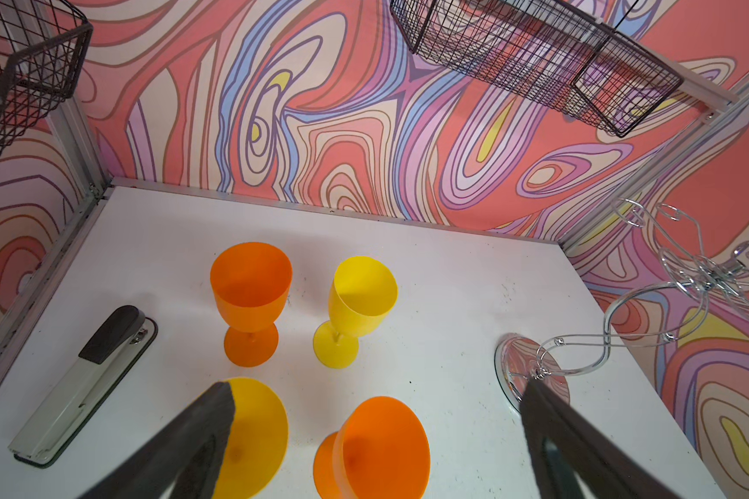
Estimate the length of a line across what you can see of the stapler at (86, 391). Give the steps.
True size ≈ 5.2 cm
Edge pixels: (65, 374), (101, 403)
Size in the image = √((101 - 65)² + (403 - 374)²) = 46 px
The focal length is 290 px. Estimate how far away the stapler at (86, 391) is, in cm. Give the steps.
Depth = focal length · true size / size in the image = 290 · 5.2 / 46 = 32.8 cm
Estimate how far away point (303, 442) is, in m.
0.38
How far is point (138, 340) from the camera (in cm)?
38.0
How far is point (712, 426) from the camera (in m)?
0.60
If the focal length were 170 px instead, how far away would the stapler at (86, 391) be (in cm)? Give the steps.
Depth = focal length · true size / size in the image = 170 · 5.2 / 46 = 19.2 cm
